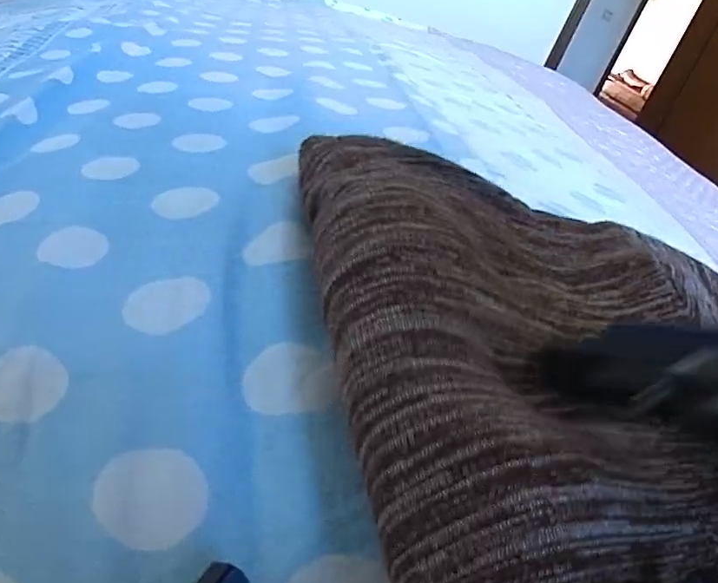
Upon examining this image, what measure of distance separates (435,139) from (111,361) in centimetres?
28.7

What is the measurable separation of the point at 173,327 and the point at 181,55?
39.3 centimetres

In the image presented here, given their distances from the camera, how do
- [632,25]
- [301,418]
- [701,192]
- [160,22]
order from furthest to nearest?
[632,25]
[701,192]
[160,22]
[301,418]

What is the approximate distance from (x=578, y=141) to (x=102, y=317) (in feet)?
1.803

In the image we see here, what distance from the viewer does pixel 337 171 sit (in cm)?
22.5

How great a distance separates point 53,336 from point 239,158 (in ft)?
0.527

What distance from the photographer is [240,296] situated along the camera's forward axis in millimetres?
192

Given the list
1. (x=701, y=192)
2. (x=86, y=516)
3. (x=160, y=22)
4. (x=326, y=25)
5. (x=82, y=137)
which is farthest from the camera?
(x=326, y=25)

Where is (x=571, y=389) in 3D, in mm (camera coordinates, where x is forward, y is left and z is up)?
(146, -63, -28)

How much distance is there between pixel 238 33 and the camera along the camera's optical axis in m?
0.588

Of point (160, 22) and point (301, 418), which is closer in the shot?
point (301, 418)

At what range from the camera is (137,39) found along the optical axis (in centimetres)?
48.7

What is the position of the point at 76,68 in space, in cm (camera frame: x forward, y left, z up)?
(38.7, 24.8, 20.5)

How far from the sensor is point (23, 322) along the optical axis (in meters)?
0.160

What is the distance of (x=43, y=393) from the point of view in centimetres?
13.9

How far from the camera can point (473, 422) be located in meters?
0.115

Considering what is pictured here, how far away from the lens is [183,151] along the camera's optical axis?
28.8 cm

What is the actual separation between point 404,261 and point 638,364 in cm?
7.8

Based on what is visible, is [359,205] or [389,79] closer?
[359,205]

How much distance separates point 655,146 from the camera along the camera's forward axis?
805 millimetres

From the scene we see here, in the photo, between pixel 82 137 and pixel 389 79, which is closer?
pixel 82 137

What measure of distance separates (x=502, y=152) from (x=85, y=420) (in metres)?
0.356

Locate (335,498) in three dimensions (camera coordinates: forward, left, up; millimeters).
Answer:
(131, 7, -53)
